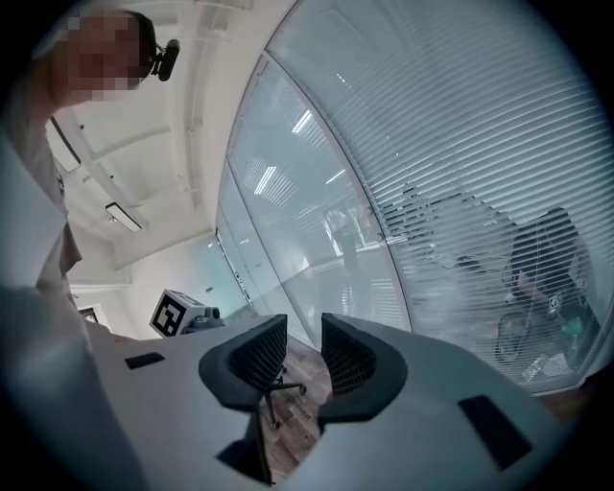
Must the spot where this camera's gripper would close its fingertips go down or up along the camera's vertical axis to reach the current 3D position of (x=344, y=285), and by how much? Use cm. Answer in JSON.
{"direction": "down", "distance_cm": 18.3}

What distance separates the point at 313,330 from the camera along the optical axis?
1.322 meters

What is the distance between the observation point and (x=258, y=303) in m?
2.738

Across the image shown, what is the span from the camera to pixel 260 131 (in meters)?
0.812

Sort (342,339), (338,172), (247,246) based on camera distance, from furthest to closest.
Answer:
(247,246), (338,172), (342,339)

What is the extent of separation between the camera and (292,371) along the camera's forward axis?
125.1cm

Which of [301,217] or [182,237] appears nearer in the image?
[301,217]

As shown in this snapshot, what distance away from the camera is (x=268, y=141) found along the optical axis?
794mm

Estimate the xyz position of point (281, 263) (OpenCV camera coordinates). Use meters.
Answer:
(-0.210, 0.175, 1.259)

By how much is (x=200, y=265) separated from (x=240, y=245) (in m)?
2.485

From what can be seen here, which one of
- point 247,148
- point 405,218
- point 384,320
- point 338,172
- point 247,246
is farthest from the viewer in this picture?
point 247,246

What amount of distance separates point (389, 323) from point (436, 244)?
0.473 meters

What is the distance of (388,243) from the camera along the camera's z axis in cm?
52.5

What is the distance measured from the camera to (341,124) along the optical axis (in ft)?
1.562

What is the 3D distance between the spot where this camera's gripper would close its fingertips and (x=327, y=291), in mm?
865

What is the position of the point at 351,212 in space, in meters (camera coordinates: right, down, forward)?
(0.196, -0.132, 0.589)

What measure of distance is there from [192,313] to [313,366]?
5.286ft

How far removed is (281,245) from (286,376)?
1.402 meters

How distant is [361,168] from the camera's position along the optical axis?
50.6 cm

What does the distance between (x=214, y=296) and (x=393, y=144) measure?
14.996 feet

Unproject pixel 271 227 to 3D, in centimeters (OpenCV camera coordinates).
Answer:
(-27.0, -12.8, 114.9)

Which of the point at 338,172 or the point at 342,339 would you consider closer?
the point at 342,339

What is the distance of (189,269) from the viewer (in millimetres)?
3317

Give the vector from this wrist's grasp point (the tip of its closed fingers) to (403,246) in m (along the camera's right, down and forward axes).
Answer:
(0.383, -0.040, 0.386)

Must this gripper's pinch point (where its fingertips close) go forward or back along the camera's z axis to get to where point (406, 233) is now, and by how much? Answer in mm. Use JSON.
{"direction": "forward", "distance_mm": 367}

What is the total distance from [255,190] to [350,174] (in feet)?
2.863
